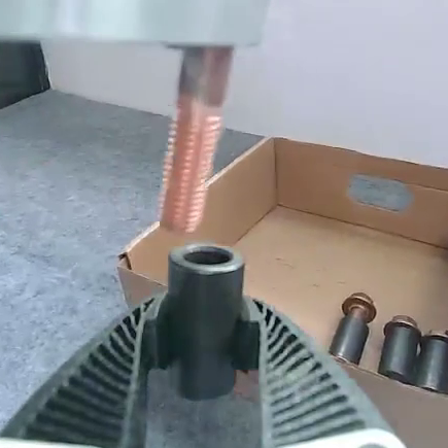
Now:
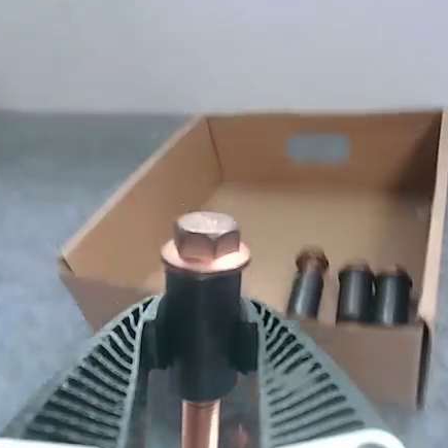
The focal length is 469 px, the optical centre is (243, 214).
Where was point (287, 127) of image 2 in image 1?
[354, 168]
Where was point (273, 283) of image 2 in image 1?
[319, 322]
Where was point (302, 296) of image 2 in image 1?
[346, 341]
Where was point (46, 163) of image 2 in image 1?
[108, 155]
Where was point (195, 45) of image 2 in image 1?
[272, 70]
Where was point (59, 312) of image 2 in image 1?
[101, 305]
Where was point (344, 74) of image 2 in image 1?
[415, 125]
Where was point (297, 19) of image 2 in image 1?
[379, 63]
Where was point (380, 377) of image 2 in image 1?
[420, 444]
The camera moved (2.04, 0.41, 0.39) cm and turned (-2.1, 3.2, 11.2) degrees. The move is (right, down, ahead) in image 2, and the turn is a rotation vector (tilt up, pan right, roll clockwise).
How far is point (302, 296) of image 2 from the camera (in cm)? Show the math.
Same point in image 1: (346, 341)
Lens distortion: small
Without the rotation = (346, 341) rotated by (2.1, -3.2, -11.2) degrees = (339, 302)
Shift in x = 339 − 302 = 37 px
Pixels from centre = 339 − 243 = 96 px
Depth = (focal length × move right − pixels from centre × move ahead) / shift = (469 × 2.04 − 96 × 0.39) / 37 = (956.76 − 37.44) / 37 = 919.32 / 37 = 24.8 cm
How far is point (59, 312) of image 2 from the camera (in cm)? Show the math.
Same point in image 1: (101, 305)
Lens distortion: small
Without the rotation = (101, 305) rotated by (2.1, -3.2, -11.2) degrees = (92, 317)
Shift in x = 92 − 59 = 33 px
Pixels from centre = 92 − 243 = -151 px
Depth = (focal length × move right − pixels from centre × move ahead) / shift = (469 × 2.04 − (-151) × 0.39) / 33 = (956.76 − (-58.89)) / 33 = 1015.65 / 33 = 30.8 cm
